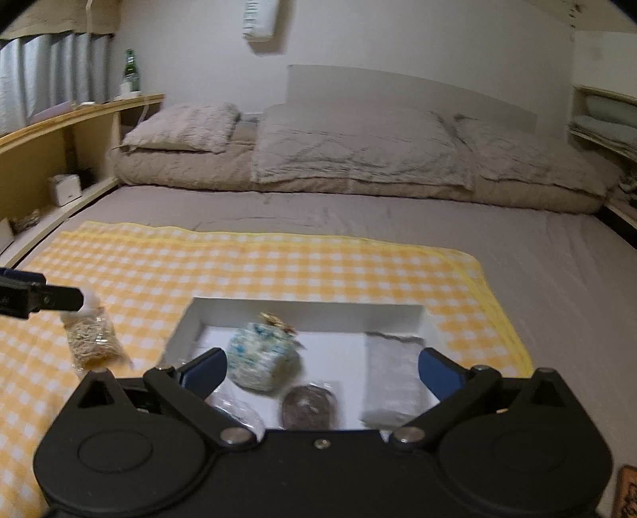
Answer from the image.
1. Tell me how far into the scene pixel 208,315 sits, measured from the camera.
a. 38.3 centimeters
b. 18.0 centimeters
a.
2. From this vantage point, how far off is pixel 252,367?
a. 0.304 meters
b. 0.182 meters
a.
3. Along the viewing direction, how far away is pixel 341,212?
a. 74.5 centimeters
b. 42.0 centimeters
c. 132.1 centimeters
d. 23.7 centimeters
a.
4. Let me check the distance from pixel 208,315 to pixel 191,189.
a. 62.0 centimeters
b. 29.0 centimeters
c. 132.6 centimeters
a.
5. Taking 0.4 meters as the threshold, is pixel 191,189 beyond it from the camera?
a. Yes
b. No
a.
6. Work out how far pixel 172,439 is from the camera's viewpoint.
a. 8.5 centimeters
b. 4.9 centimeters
b.
